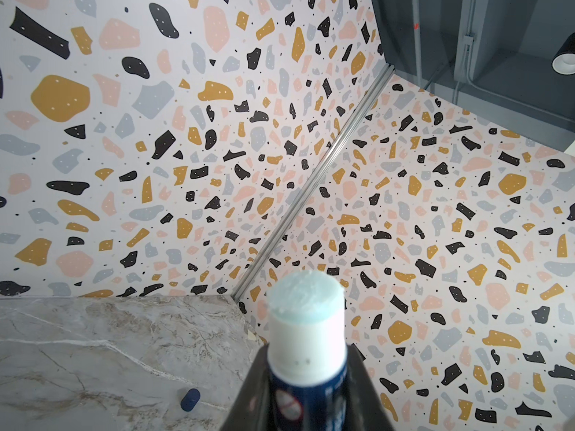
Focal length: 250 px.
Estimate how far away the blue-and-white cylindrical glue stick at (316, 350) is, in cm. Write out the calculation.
Actual size ≈ 2.3 cm
Endpoints: (267, 350), (346, 350)
Size in the image = 346 - 267 = 79 px
Depth = focal length × actual size / size in the image = 250 × 2.3 / 79 = 7.3 cm
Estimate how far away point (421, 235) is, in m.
0.736
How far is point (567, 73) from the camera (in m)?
1.529
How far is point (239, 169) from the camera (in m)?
0.648
